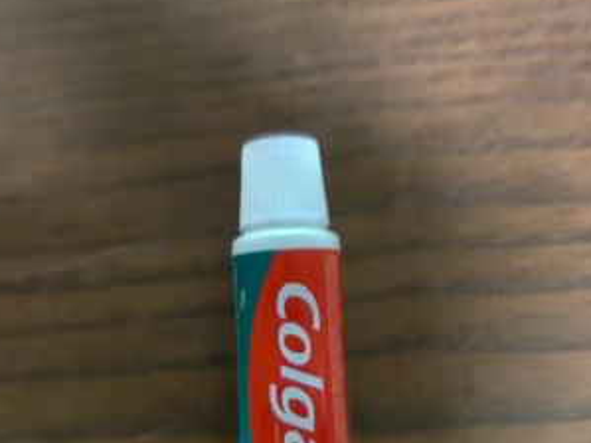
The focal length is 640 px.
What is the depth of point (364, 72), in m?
0.152
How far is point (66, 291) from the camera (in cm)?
14.6
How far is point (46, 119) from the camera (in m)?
0.151
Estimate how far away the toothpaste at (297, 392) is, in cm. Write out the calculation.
Actual size: about 2.0 cm
Endpoints: (239, 395), (344, 391)
Size in pixels = sqrt((344 - 239)^2 + (395 - 391)^2) = 105 px
Distance from the camera = focal length * actual size / size in pixels = 640 * 2.0 / 105 = 12.2 cm
